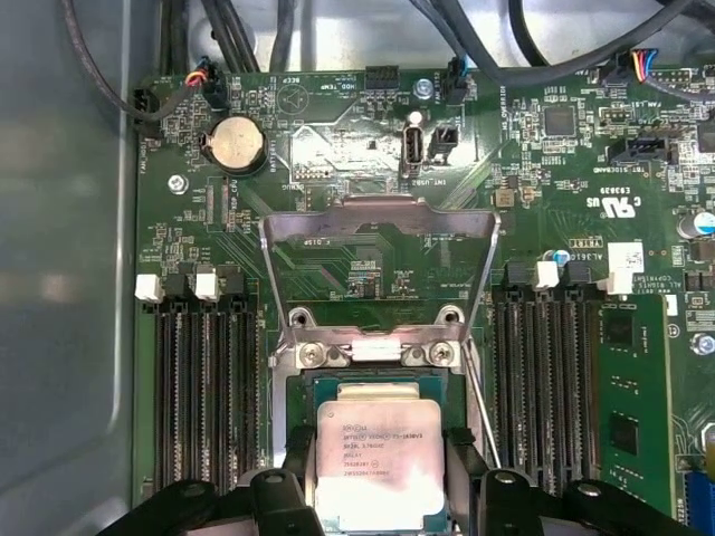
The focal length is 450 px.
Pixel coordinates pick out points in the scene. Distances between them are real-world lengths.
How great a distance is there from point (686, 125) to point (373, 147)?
0.120 meters

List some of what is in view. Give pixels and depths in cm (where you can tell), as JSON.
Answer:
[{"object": "green card", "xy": [631, 401], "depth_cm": 13.9}, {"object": "thin wire locking lever", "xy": [482, 401]}, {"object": "cpu cover", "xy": [446, 221]}]

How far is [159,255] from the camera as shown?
16.7cm

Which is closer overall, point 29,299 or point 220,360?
point 29,299

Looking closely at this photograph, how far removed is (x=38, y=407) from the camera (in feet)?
0.393

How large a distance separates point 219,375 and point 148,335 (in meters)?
0.031

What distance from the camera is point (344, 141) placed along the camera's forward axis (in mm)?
170

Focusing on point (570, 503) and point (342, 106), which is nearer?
point (570, 503)

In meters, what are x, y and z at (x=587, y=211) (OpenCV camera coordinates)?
(0.088, -0.023, 0.166)

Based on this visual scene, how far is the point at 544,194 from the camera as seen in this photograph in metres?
0.167

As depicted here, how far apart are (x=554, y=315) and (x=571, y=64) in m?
0.092

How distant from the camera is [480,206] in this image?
6.57 inches

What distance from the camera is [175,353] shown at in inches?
6.41

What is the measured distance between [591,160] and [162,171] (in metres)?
0.164

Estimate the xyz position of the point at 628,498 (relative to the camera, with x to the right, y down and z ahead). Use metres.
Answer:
(0.063, 0.052, 0.100)

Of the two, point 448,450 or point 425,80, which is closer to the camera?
point 448,450

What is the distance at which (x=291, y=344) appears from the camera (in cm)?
16.1

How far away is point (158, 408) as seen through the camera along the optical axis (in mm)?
161
